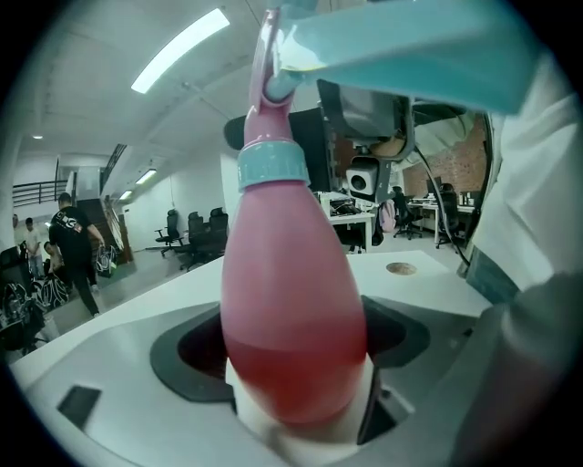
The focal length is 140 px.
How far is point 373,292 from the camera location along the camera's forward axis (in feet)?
0.729

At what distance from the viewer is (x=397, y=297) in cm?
19.1

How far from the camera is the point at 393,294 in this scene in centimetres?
20.3

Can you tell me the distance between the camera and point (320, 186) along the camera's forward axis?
11.4cm

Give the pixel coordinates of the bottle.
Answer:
(291, 310)

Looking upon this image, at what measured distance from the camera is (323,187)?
0.373 ft
